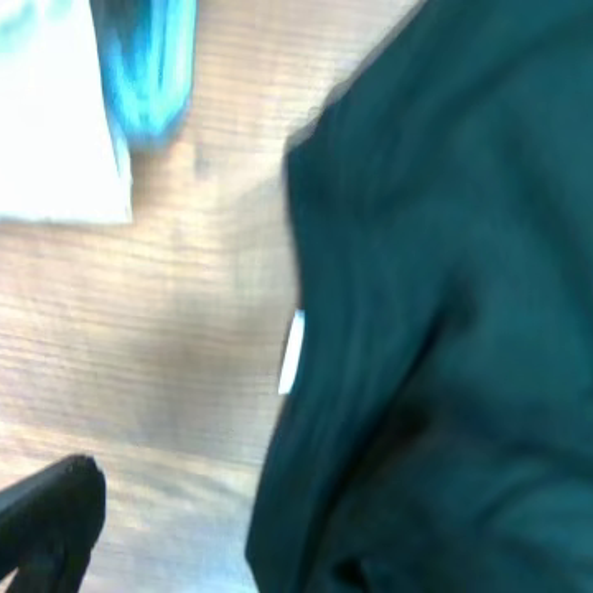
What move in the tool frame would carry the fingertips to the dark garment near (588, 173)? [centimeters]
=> right by 9.3, then up by 2.2, then forward by 14.9
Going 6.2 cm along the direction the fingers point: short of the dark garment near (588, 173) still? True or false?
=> True.
